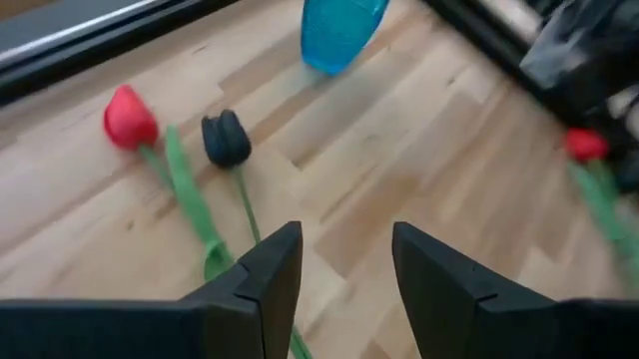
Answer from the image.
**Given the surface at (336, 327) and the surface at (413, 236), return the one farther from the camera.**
Farther: the surface at (336, 327)

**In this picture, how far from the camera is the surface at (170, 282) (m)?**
0.224 metres.

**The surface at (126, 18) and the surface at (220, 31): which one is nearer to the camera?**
The surface at (126, 18) is closer to the camera.

